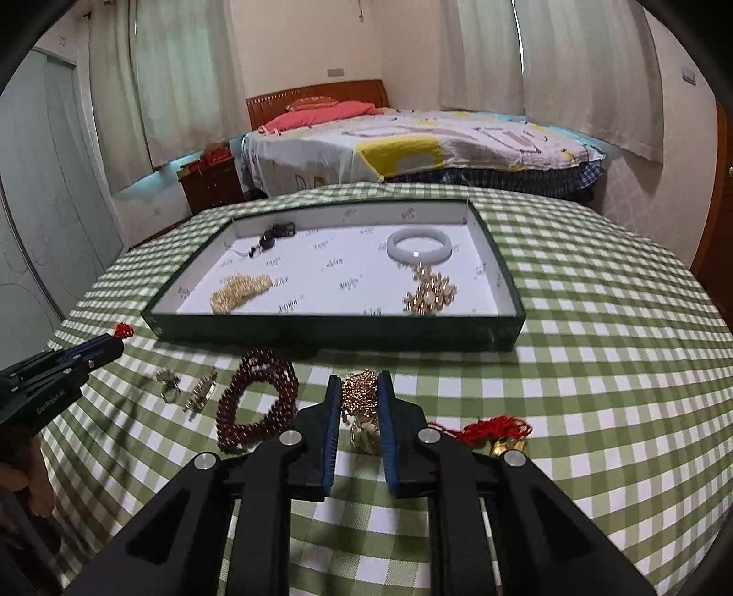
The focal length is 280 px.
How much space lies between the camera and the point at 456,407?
0.156 metres

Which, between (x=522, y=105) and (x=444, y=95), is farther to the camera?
(x=444, y=95)

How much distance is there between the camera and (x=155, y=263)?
395mm

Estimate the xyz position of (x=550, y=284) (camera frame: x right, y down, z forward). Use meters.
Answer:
(0.186, -0.028, 0.223)

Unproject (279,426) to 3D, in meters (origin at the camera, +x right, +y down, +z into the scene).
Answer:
(-0.047, 0.067, 0.155)

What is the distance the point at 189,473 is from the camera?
54 millimetres

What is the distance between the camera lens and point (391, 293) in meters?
0.240

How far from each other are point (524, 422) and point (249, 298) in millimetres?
251

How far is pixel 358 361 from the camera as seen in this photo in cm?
19.2

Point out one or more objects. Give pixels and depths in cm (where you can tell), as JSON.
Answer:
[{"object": "tray", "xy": [330, 328], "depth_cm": 18.5}, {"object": "gold brooch", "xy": [429, 294], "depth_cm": 21.4}, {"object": "pearl ring", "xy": [168, 383]}]

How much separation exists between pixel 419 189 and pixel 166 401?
51.7 centimetres

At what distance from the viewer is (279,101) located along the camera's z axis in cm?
187.1

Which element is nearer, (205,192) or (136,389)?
(136,389)

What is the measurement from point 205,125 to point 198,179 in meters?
0.543

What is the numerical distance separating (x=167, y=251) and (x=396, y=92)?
2.717 meters

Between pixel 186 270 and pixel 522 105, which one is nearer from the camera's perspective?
pixel 186 270

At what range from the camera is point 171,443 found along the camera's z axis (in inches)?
6.06

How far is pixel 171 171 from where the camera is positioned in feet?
5.883
